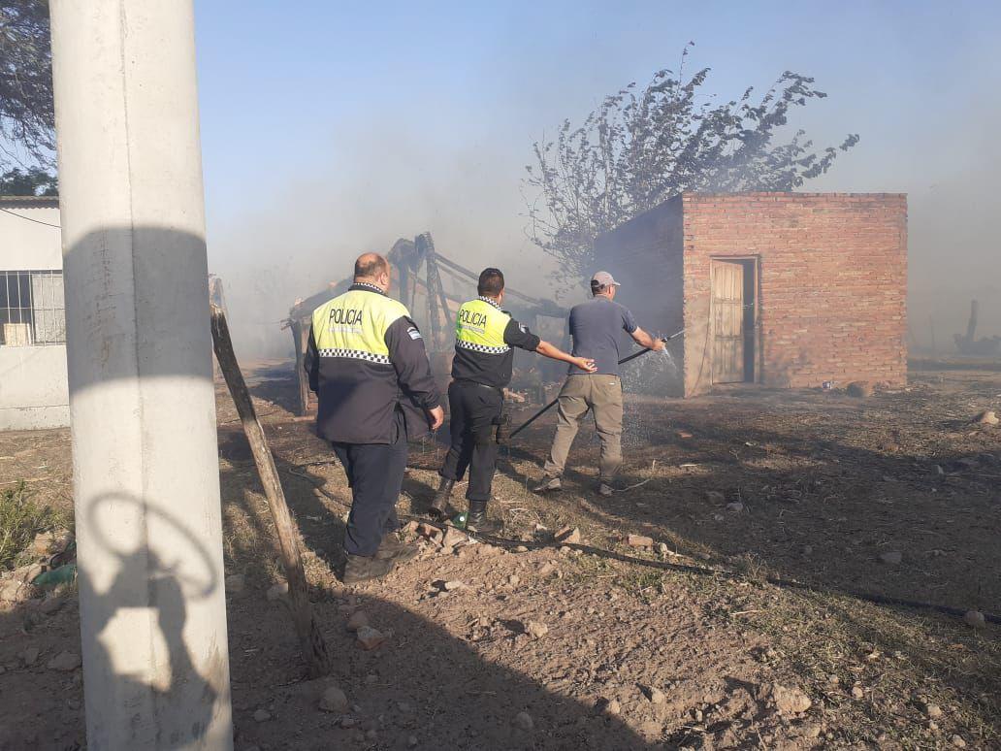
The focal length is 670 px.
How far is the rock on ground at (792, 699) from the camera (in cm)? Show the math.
Endpoints: (767, 696), (812, 705)
Physical size: about 17.0 cm
Size in pixels = sqrt((812 - 767)^2 + (705 - 696)^2) = 46 px
Depth = focal length * physical size / size in pixels = 670 * 17.0 / 46 = 247.6 cm
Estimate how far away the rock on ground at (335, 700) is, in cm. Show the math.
Endpoints: (318, 700), (348, 700)
Physical size: about 11.5 cm
Size in pixels = 348 - 318 = 30 px
Depth = focal length * physical size / size in pixels = 670 * 11.5 / 30 = 256.8 cm
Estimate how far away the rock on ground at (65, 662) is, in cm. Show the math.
Endpoints: (47, 664), (80, 664)
Physical size: about 14.8 cm
Size in pixels = 80 - 47 = 33 px
Depth = focal length * physical size / size in pixels = 670 * 14.8 / 33 = 300.5 cm
